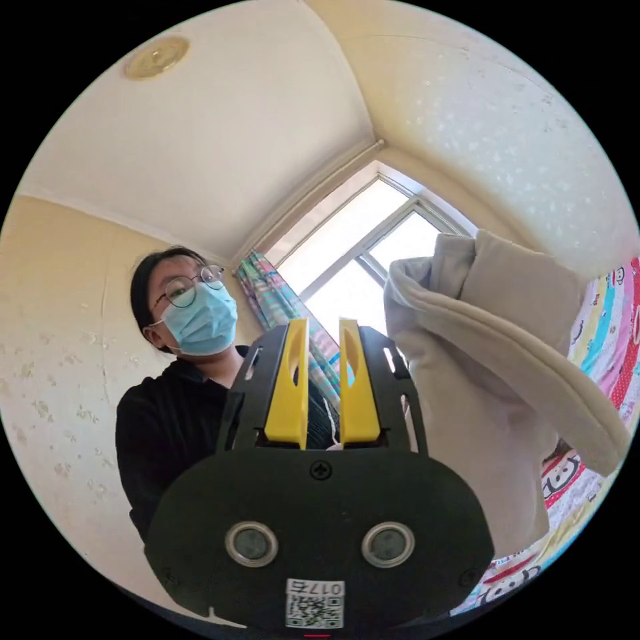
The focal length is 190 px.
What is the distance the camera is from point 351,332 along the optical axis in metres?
0.103

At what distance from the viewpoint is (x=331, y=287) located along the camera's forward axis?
159.6 centimetres

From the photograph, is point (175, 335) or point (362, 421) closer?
point (362, 421)

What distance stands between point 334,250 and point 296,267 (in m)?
0.409

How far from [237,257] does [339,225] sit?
1.117 metres

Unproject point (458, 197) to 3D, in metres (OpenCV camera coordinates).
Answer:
(1.063, -0.991, 0.993)

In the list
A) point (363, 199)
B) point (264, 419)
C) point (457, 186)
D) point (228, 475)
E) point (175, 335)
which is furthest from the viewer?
point (363, 199)

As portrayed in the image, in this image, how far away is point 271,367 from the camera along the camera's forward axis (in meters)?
0.083

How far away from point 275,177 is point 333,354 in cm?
161.1

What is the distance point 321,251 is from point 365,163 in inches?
38.47

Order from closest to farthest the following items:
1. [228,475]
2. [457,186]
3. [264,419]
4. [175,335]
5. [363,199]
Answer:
[228,475]
[264,419]
[175,335]
[457,186]
[363,199]

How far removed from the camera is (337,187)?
1.423 meters

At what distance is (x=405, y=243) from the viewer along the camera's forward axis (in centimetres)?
138.5

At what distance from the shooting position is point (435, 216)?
1239mm

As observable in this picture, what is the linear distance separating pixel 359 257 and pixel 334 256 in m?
0.240

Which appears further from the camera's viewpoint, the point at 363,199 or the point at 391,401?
the point at 363,199

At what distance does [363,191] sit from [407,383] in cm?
208.7

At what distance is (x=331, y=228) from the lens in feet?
5.524

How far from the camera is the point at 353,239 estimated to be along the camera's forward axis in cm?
157.2

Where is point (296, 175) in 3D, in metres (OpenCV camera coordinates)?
(-0.223, -1.415, 1.403)

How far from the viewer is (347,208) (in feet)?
5.379

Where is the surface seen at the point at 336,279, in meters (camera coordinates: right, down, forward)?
(0.140, -0.414, 1.584)
